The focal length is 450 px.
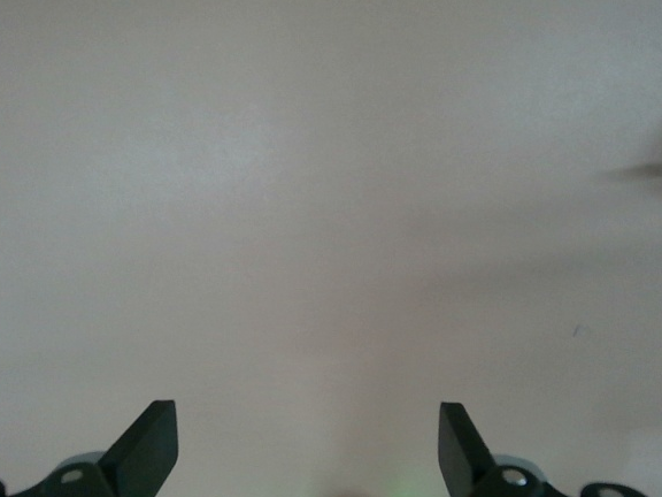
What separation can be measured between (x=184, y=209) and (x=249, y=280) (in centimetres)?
14.0

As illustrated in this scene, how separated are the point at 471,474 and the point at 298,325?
569mm

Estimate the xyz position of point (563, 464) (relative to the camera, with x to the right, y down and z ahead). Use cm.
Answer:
(36.7, 34.0, 68.4)

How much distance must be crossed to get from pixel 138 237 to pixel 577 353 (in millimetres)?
678

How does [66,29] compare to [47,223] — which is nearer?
[66,29]

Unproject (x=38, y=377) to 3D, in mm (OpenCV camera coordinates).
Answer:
(-470, 208, 708)

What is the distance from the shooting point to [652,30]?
0.582 m

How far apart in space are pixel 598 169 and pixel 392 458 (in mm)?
528

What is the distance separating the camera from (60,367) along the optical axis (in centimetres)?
70.4

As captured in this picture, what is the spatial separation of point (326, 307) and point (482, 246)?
24.3 centimetres

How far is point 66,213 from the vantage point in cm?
66.3

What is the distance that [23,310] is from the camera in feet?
2.267

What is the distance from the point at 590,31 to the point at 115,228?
2.341 ft

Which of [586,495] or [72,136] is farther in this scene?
[72,136]

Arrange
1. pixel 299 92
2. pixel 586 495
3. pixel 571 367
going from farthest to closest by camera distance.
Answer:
pixel 571 367 > pixel 299 92 > pixel 586 495

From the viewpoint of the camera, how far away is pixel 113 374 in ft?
2.299

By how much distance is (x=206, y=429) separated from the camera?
0.708 metres

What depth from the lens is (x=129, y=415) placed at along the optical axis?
2.334 ft

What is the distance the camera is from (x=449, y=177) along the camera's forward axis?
0.626 metres

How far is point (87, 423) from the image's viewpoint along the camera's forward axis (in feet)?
2.354

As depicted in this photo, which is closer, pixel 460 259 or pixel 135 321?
pixel 460 259

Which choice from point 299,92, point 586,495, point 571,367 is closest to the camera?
point 586,495

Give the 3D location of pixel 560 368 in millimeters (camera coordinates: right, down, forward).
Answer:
(346, 181, 660)
